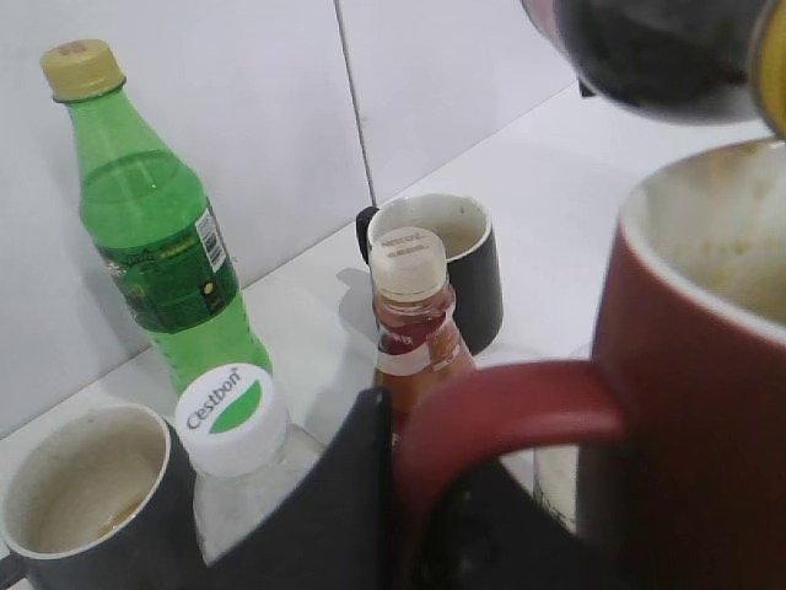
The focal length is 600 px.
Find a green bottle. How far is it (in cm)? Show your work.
Location: (149, 220)
Opposite edges: (95, 243), (202, 190)
Span in the image = sqrt((202 - 95)**2 + (243 - 190)**2) = 119 px
True span ~ 5.8 cm
Distance from the camera = focal length * true span / span in the image = 600 * 5.8 / 119 = 29.2 cm
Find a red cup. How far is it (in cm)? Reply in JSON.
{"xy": [672, 411], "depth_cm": 6.8}
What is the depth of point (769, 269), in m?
0.10
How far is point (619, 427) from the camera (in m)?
0.07
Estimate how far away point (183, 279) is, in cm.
31.7
